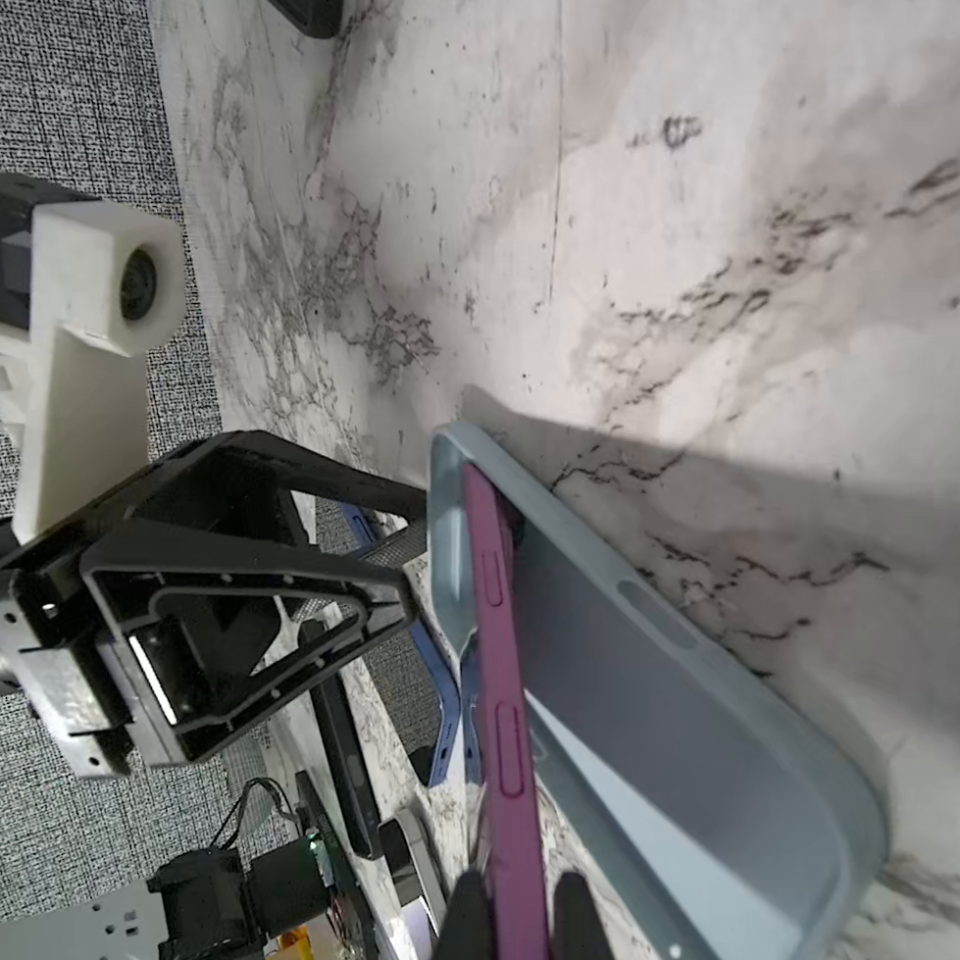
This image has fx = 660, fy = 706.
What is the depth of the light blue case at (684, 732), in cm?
14.4
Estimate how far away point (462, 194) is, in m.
0.177
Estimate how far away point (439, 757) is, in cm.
27.1
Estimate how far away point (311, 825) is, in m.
0.605
